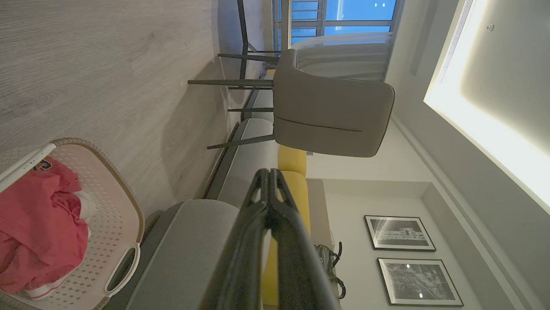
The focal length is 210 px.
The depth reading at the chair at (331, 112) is 3.2 feet.
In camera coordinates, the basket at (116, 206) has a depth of 1.5 feet.
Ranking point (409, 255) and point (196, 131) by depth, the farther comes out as point (409, 255).
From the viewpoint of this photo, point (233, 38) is 5.4 feet away.
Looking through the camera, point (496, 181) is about 6.3 feet away.
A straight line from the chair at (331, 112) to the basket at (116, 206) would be 2.8 feet long.
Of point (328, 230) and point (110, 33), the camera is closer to point (110, 33).
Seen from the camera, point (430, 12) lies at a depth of 9.7 feet.
